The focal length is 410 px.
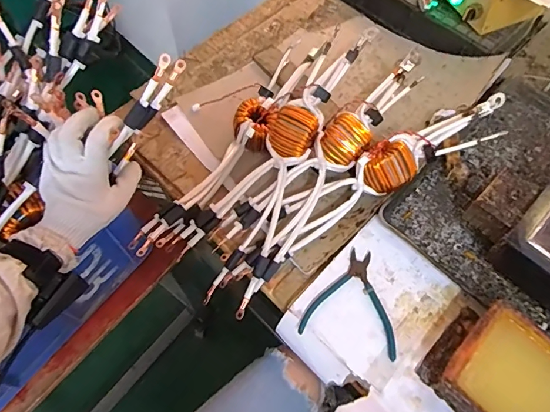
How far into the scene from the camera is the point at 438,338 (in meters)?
0.540

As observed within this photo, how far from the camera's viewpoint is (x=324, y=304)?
1.828 ft

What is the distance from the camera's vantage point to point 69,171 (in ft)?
1.544

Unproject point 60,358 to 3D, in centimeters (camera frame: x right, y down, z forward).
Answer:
(-32.6, 23.3, 61.9)

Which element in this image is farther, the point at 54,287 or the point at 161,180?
the point at 161,180

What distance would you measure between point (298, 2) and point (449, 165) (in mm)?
496

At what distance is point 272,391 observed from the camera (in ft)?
1.813

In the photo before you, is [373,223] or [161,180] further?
[161,180]

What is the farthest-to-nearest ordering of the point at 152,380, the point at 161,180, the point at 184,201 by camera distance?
the point at 152,380
the point at 161,180
the point at 184,201

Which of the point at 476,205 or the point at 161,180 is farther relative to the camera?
the point at 161,180

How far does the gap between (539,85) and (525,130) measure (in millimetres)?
137

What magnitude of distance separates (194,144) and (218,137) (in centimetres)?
4.7

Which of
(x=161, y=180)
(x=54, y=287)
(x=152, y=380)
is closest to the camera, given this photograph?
(x=54, y=287)

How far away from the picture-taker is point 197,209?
62.3 cm

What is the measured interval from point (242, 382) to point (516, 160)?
559 mm

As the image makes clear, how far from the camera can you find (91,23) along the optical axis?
1.651ft

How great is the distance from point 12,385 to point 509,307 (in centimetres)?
68.9

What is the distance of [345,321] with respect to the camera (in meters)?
0.550

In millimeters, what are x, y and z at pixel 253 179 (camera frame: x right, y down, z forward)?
(-32, -39, 614)

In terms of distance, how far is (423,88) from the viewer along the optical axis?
0.743 m

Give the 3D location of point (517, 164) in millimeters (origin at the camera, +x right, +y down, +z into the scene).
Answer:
(400, -69, 670)

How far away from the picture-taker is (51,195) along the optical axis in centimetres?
46.4

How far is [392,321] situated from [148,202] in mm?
492
